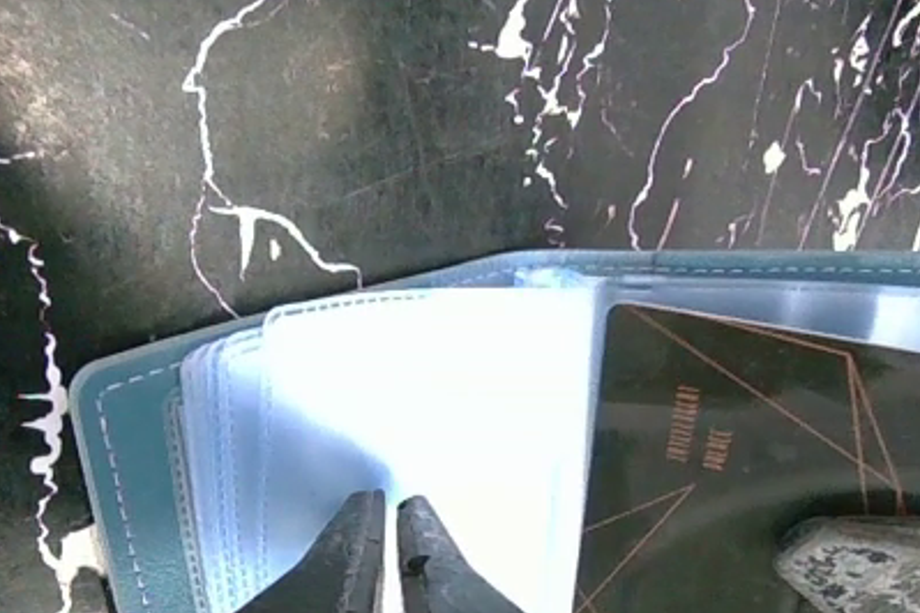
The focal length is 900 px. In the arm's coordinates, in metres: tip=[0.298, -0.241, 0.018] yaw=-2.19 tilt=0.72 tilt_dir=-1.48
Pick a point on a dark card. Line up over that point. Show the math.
Dark card: at (741, 429)
Where the gripper would land: (386, 514)
Error right in the picture ≈ 0.051 m
Error up in the picture ≈ 0.014 m
Picture right, in the arm's axes = (cos(yaw), sin(yaw)) = (cos(-2.19), sin(-2.19)) = (-0.580, -0.814)
Picture up, in the arm's axes = (-sin(yaw), cos(yaw)) = (0.814, -0.580)
Move = error right × picture right + error up × picture up = 0.051 × (-0.580, -0.814) + 0.014 × (0.814, -0.580) = (-0.018, -0.050) m
Goal = tip + move = (0.298, -0.241) + (-0.018, -0.050) = (0.280, -0.291) m
Distance to move = √((-0.018)² + (-0.050)²) = 0.053 m
Lined up before the move (within 0.02 m)? 0.053 ≥ 0.02, so no
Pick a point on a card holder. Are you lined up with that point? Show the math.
Card holder: at (155, 549)
Where the gripper would land: (386, 514)
Error right in the picture ≈ -0.036 m
Error up in the picture ≈ 0.001 m
Picture right, in the arm's axes = (cos(yaw), sin(yaw)) = (cos(-2.19), sin(-2.19)) = (-0.580, -0.814)
Picture up, in the arm's axes = (-sin(yaw), cos(yaw)) = (0.814, -0.580)
Move = error right × picture right + error up × picture up = -0.036 × (-0.580, -0.814) + 0.001 × (0.814, -0.580) = (0.022, 0.029) m
Goal = tip + move = (0.298, -0.241) + (0.022, 0.029) = (0.320, -0.212) m
Distance to move = √(0.022² + 0.029²) = 0.036 m
Lined up (within 0.02 m)? 0.036 ≥ 0.02, so no
